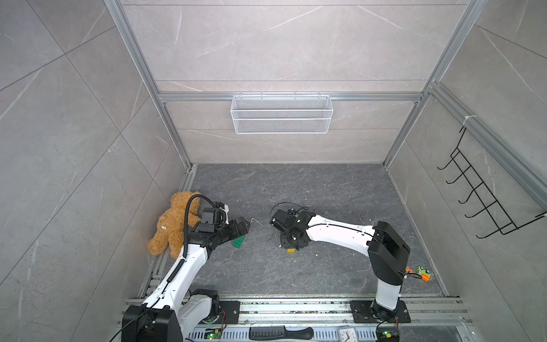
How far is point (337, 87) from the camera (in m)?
0.92
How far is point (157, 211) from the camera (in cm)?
93.5
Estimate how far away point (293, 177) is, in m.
1.17
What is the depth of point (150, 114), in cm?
92.1
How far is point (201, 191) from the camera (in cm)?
111.4
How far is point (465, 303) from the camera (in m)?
0.77
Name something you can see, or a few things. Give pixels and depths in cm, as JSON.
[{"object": "long green lego brick", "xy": [237, 242], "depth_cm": 90.6}, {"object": "black wire hook rack", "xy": [503, 225], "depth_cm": 59.4}, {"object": "aluminium mounting rail", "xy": [437, 311], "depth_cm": 76.6}, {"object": "white wire mesh basket", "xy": [248, 118], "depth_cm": 95.6}]
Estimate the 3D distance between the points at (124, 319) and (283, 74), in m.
0.91
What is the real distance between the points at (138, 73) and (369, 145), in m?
1.16
